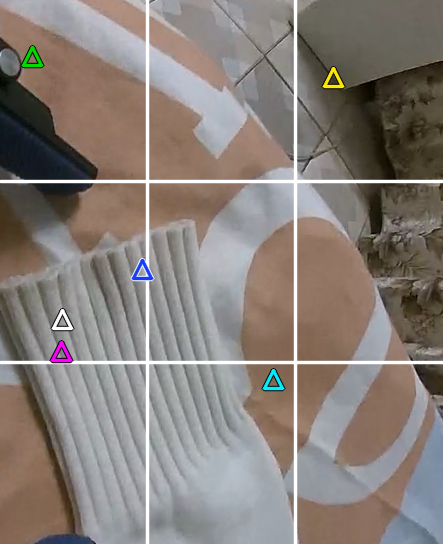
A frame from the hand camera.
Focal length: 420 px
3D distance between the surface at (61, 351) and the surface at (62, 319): 0.9 centimeters
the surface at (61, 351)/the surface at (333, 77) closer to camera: the surface at (61, 351)
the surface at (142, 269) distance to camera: 12.0 centimeters
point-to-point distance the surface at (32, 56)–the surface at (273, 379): 14.7 centimeters
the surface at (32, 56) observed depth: 10.5 centimeters
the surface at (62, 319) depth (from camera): 10.7 centimeters
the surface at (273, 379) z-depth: 16.3 centimeters
